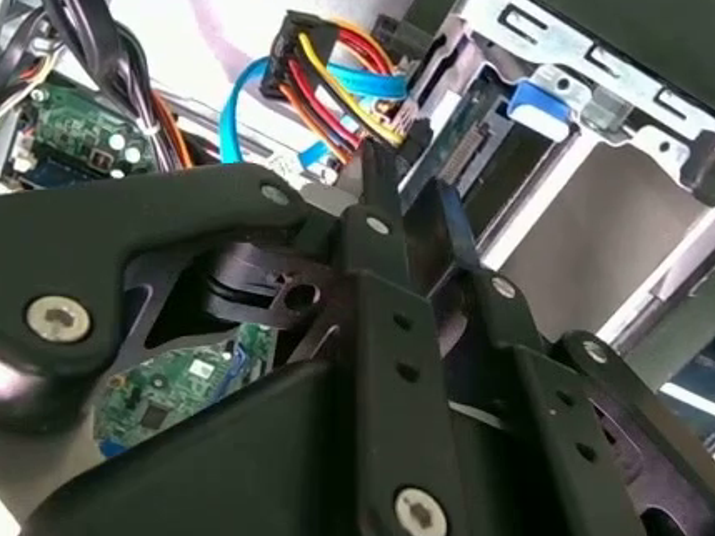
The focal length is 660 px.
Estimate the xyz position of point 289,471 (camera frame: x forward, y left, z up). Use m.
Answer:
(0.072, 0.007, -0.022)

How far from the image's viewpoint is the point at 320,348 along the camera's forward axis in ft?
0.33

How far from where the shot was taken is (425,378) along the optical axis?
0.08 metres

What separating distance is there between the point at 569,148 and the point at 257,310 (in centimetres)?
11.7

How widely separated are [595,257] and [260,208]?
0.19m

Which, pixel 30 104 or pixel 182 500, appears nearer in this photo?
pixel 182 500

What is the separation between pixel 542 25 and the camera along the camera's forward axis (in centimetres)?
15.4

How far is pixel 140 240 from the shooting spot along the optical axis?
8.5 cm

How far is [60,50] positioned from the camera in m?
0.31

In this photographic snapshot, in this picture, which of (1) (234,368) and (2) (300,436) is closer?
(2) (300,436)

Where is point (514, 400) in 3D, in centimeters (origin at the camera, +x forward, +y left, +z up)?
(9.7, -2.3, -1.9)

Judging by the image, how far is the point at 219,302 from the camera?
0.360ft

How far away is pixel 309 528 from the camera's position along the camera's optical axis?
2.67 inches

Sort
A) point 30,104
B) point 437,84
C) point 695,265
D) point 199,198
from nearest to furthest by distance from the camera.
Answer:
point 199,198, point 695,265, point 437,84, point 30,104

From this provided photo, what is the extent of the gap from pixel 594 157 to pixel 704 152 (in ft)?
0.40

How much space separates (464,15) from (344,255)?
0.260 feet

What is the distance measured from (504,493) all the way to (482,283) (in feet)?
0.16

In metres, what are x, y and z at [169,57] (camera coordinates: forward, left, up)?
(0.326, 0.095, 0.106)

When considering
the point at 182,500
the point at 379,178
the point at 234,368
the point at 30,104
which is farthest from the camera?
the point at 234,368

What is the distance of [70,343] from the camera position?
6.7 centimetres

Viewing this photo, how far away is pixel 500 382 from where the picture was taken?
102mm

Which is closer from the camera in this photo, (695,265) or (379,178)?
(379,178)

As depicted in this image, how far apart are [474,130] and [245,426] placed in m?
0.14
